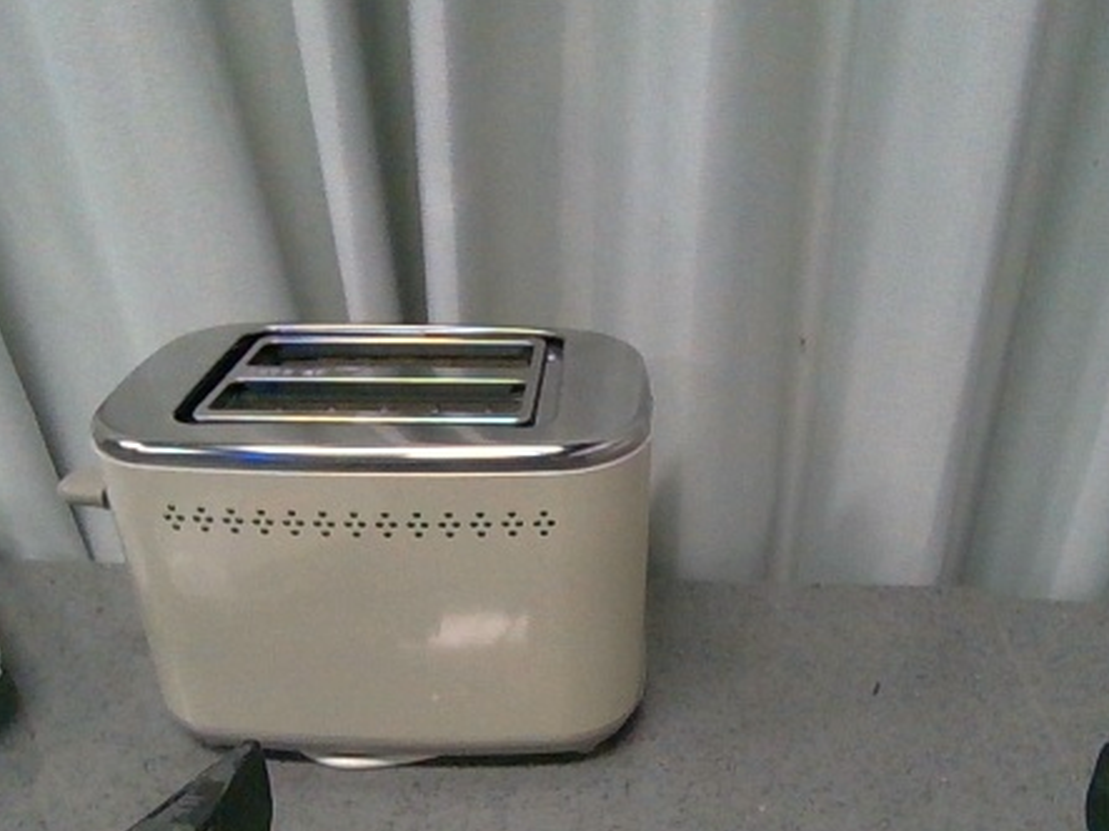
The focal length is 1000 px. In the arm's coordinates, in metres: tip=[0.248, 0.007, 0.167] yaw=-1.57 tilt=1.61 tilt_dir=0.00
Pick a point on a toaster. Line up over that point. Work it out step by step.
Toaster: at (384, 521)
Where the gripper would land: below the picture
Error right in the picture ≈ -0.094 m
Error up in the picture ≈ 0.301 m
Picture right, in the arm's axes = (cos(yaw), sin(yaw)) = (cos(-1.57), sin(-1.57)) = (0.001, -1.000)
Picture up, in the arm's axes = (-sin(yaw), cos(yaw)) = (1.000, 0.001)
Move = error right × picture right + error up × picture up = -0.094 × (0.001, -1.000) + 0.301 × (1.000, 0.001) = (0.301, 0.094) m
New position = tip + move = (0.248, 0.007) + (0.301, 0.094) = (0.549, 0.101) m
Distance to move = √(0.301² + 0.094²) = 0.315 m
Lined up before the move (within 0.02 m)? 0.315 ≥ 0.02, so no
